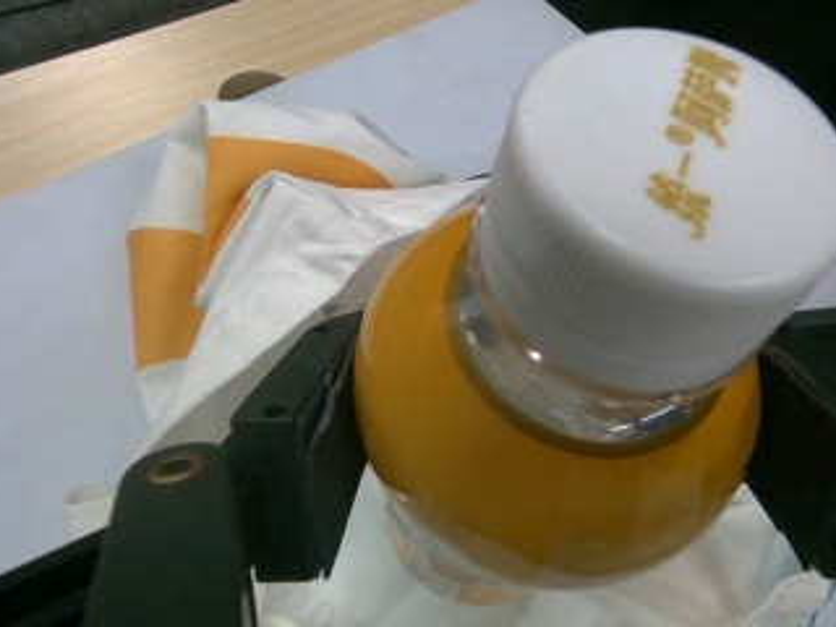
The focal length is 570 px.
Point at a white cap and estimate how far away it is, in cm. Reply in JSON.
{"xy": [670, 215], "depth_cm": 4.6}
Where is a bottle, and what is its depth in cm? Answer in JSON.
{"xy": [573, 314], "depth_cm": 5.1}
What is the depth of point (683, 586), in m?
0.235
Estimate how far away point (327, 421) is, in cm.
7.6
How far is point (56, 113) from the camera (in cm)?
32.5
